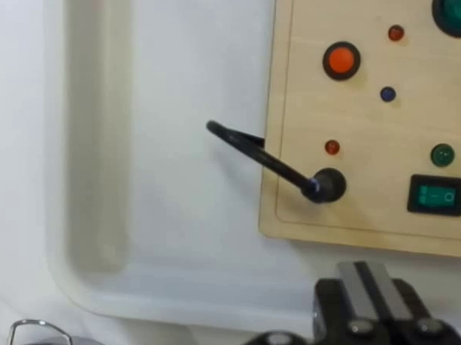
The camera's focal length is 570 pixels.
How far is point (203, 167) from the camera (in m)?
0.272
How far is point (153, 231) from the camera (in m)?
0.284
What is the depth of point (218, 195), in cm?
27.3
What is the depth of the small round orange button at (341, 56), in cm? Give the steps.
True span ≈ 1.4 cm
Endpoints: (341, 42), (341, 79)
Apparent span = 79 - 42 = 37 px
Distance = focal length × true span / apparent span = 570 × 1.4 / 37 = 21.6 cm
